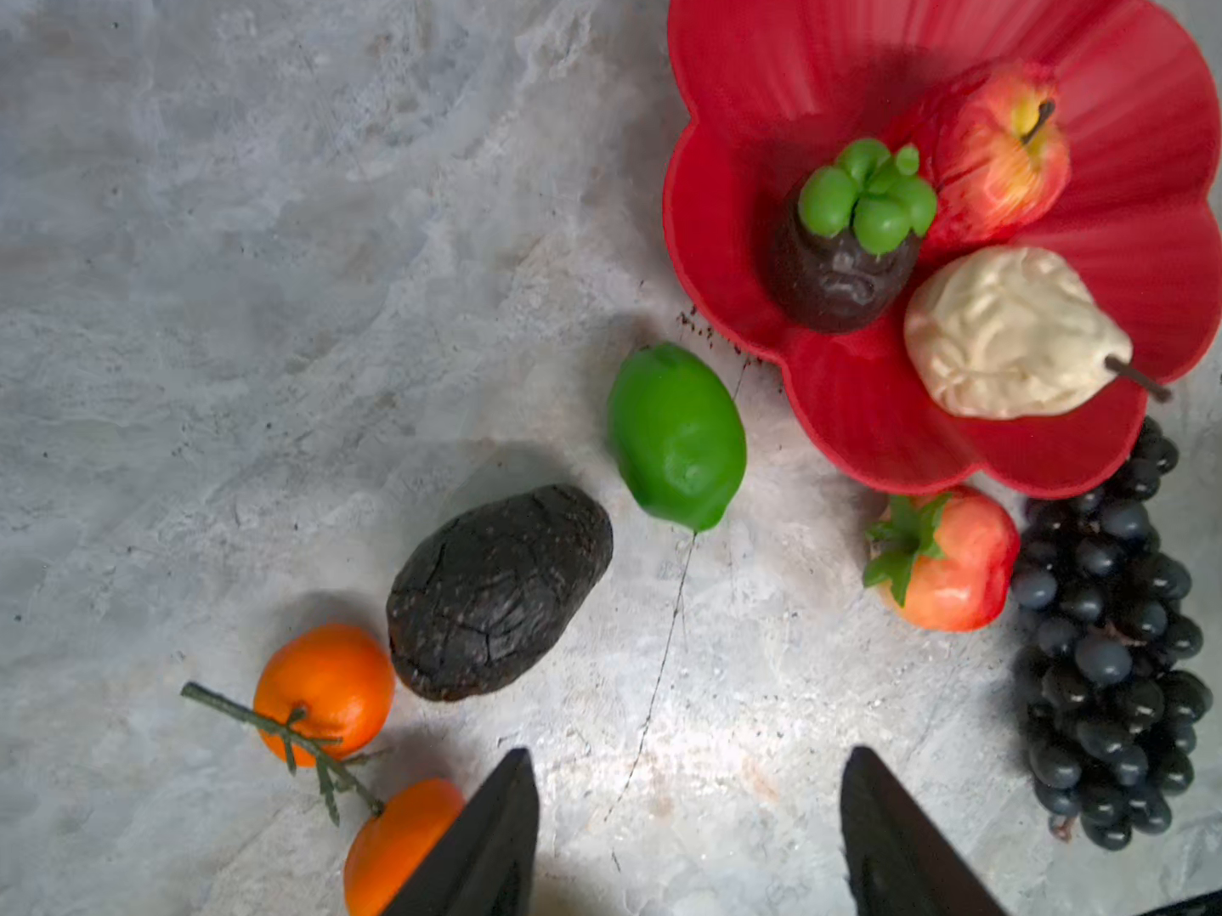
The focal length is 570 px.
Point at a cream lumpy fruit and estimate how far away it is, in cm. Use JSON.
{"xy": [1009, 332], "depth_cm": 20.5}
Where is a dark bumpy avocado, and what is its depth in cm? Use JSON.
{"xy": [493, 584], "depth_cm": 17.7}
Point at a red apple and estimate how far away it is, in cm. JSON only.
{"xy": [986, 130], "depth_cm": 20.3}
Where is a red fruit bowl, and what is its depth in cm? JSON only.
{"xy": [828, 17], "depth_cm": 25.4}
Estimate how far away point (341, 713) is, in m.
0.190
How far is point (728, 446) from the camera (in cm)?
20.6
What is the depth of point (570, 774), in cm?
23.0
